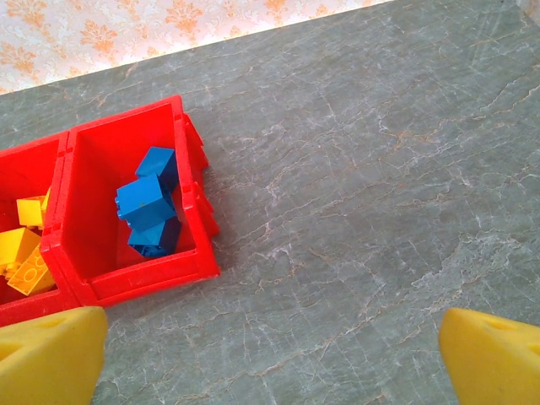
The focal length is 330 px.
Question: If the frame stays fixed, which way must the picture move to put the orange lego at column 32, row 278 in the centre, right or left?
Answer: Right

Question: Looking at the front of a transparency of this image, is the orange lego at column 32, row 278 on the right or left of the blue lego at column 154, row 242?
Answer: Left

